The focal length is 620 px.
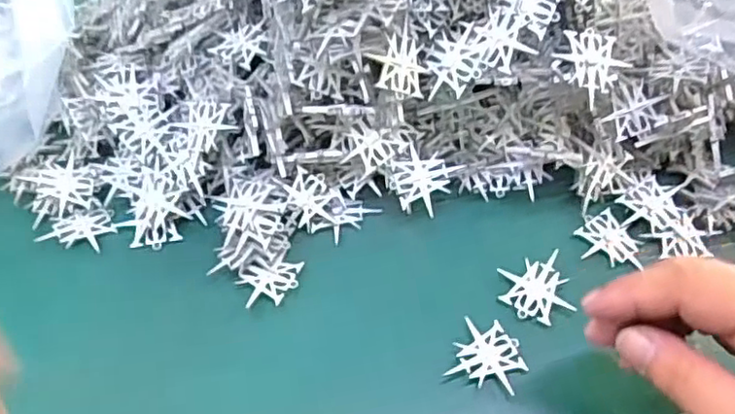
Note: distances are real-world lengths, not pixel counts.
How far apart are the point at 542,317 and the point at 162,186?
0.21 meters

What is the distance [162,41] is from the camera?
0.37 metres

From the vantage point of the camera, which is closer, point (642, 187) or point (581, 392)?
point (581, 392)

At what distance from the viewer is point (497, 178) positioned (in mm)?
353

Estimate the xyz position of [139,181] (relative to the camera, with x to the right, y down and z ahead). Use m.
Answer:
(-0.126, -0.014, 0.344)

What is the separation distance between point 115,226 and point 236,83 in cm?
10.6

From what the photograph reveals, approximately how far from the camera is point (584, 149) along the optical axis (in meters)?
0.35

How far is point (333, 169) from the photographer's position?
1.173 ft

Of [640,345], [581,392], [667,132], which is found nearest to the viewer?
[640,345]

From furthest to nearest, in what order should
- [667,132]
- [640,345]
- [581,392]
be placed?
[667,132], [581,392], [640,345]

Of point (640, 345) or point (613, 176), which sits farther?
point (613, 176)

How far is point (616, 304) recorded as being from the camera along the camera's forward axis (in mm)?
239

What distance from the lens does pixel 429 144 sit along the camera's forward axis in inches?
13.94

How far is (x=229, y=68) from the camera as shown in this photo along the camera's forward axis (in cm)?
34.5

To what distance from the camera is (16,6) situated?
1.115 ft

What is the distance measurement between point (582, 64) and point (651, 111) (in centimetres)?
5.8

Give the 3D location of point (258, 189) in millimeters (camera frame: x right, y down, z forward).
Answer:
(-59, -10, 336)

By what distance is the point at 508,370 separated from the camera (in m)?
0.30

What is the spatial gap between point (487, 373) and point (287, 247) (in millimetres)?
122

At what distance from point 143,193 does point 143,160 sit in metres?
0.02

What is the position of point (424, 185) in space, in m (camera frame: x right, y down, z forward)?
(0.031, -0.012, 0.337)

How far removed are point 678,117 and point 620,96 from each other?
3.1 cm
